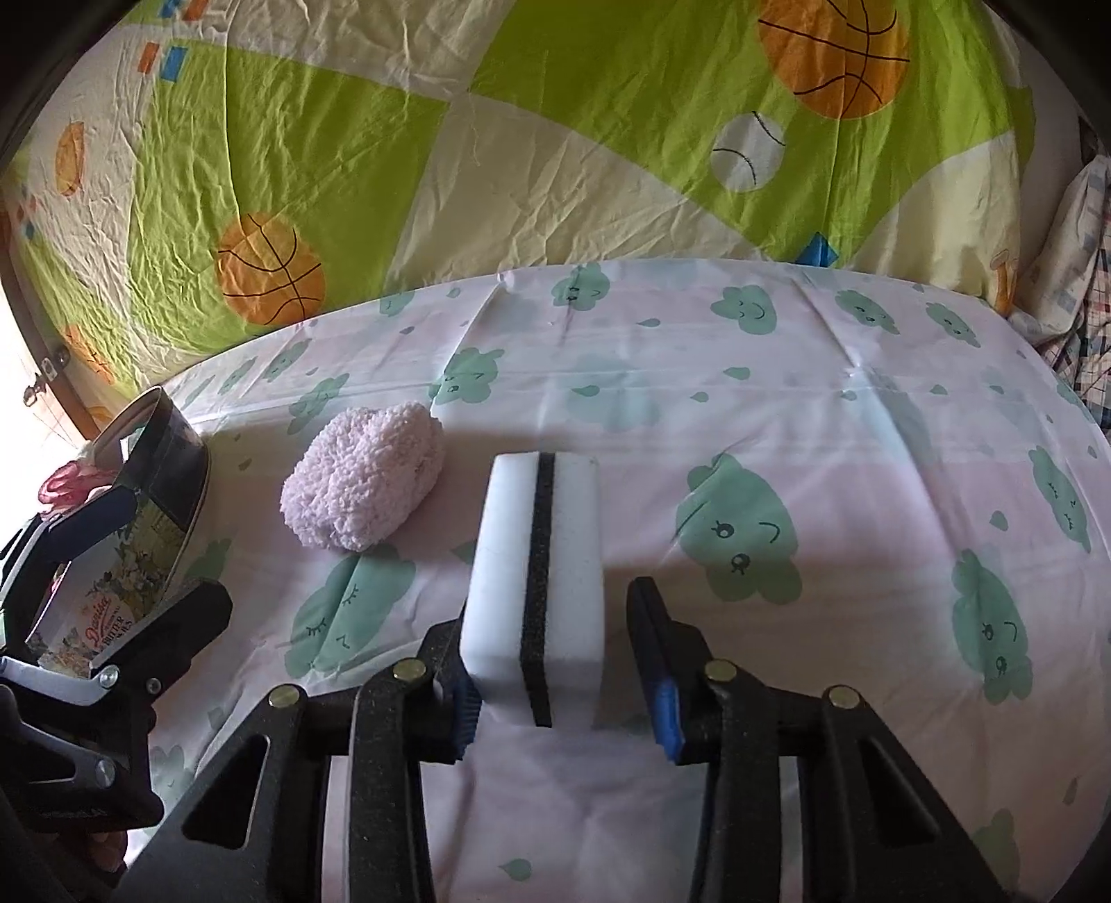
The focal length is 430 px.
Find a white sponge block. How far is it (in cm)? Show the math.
Pixel: (534, 622)
Endpoints: (470, 582), (602, 594)
Size in the image = √((602 - 470)² + (594 - 582)²) = 133 px
Real size ≈ 2.8 cm
Depth = focal length × real size / size in the image = 430 × 2.8 / 133 = 9.1 cm
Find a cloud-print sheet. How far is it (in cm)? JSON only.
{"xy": [846, 474], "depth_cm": 14.9}
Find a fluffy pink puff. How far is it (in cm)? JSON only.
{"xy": [372, 465], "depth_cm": 14.6}
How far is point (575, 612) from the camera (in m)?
0.085
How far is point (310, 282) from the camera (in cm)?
34.5
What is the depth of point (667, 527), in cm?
15.0
